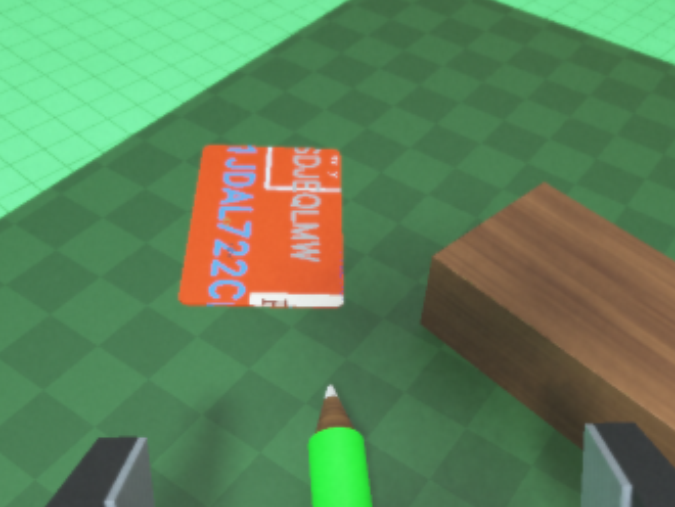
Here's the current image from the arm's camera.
distant one of the surface at [7, 360], the surface at [291, 174]: The surface at [291, 174]
measured depth of the card at pixel [266, 229]: 29.8 centimeters
nearer item, the surface at [146, 381] vs the surface at [68, 9]: The surface at [146, 381]
camera depth of the surface at [246, 381]: 24.9 centimeters
